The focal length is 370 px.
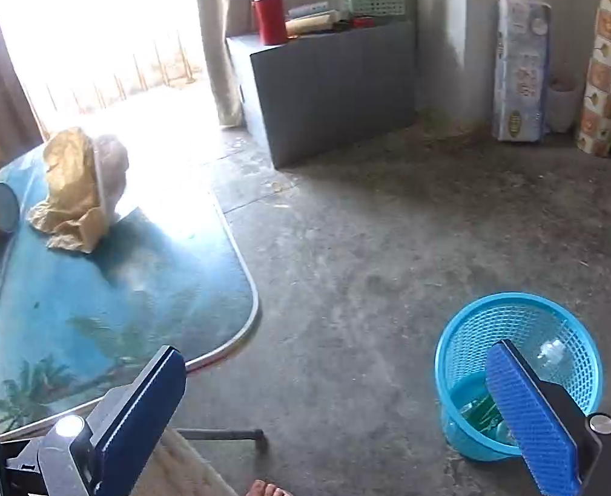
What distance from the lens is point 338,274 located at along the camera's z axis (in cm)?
88.7

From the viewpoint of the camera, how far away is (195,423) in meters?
0.673

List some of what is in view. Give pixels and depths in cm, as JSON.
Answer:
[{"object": "tissue pack", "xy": [520, 70], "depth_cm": 99.5}, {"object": "beach-print table", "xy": [106, 292], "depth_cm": 27.1}, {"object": "patterned roll", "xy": [608, 39], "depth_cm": 78.9}, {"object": "grey cabinet", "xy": [336, 88], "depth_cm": 111.2}, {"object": "crumpled brown paper bag", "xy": [72, 184], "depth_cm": 33.5}, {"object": "red flask", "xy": [269, 13], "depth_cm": 91.9}]

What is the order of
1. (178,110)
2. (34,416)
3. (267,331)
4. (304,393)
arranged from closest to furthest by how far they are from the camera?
(34,416) → (304,393) → (267,331) → (178,110)

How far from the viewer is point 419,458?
0.560 m

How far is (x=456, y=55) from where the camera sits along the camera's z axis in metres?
1.096

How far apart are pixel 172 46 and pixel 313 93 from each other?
1423 mm

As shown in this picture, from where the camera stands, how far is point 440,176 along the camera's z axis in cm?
109.7

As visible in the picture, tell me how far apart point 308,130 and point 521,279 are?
2.588ft

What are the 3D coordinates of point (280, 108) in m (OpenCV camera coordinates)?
(-0.080, -0.427, 1.093)

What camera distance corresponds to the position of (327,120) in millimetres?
1182

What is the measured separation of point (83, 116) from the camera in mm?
2009

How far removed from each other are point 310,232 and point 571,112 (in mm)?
1120

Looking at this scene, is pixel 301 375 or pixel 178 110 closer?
pixel 301 375

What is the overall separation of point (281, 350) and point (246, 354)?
7.7 centimetres

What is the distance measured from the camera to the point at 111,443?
68 millimetres

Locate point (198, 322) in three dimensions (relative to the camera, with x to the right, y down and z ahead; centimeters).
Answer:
(-7.2, 5.0, 24.1)

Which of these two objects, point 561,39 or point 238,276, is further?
point 561,39
